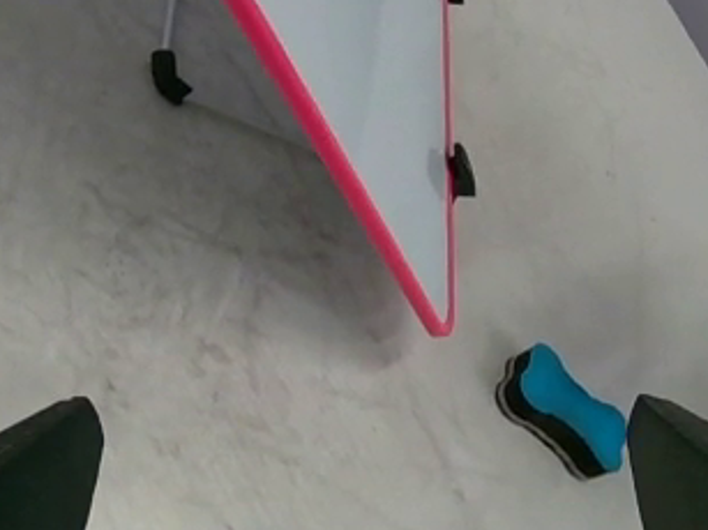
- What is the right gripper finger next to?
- The right gripper finger is next to a blue and black eraser.
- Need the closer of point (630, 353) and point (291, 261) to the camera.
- Point (291, 261)
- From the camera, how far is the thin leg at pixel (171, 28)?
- 431 mm
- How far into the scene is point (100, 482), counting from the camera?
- 312 mm
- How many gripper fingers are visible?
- Two gripper fingers
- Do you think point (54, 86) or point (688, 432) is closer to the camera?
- Point (688, 432)
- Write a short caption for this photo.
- A pink-framed whiteboard stands on a pale, scuffed surface near a blue and black eraser.
